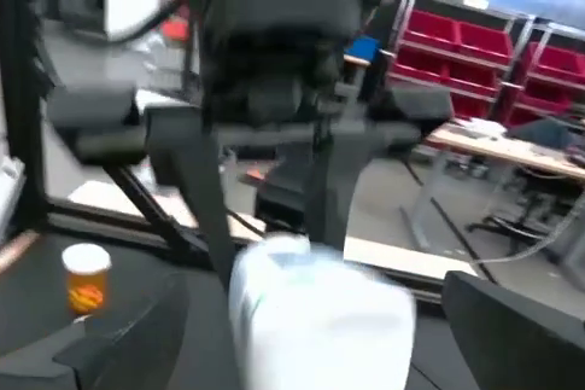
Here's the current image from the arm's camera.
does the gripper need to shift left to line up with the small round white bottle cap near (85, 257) yes
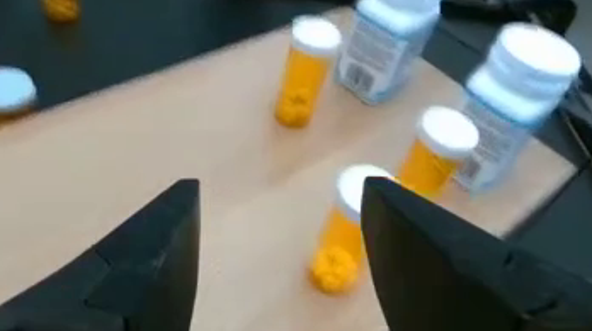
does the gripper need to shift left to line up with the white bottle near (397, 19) no
